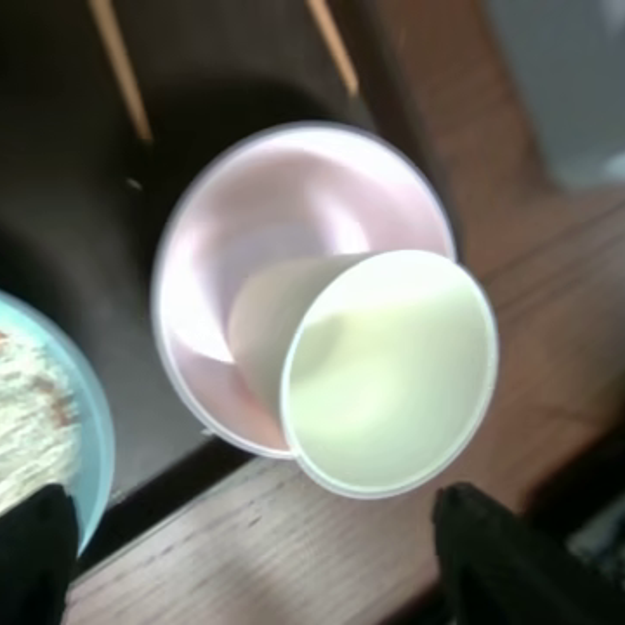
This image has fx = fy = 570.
What is the forward (approach-axis) distance from the jaw tips to the cup near (346, 396)? [meters] Format: JSON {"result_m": 0.12}
To get my fingers lined up with the cup near (346, 396), which way and how far do I move sideways? [meters] Format: JSON Count right as positive. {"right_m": 0.04}
